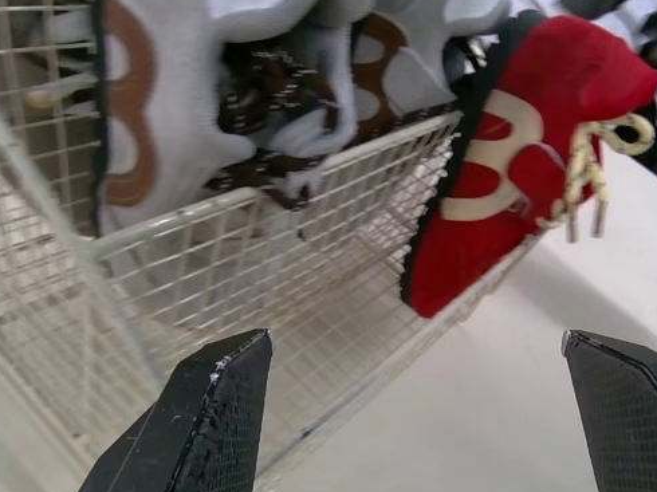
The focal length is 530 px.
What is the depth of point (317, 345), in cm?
31.9
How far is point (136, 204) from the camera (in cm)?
15.7
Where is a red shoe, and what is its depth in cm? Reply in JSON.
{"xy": [558, 74], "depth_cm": 22.2}
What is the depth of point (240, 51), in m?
0.138
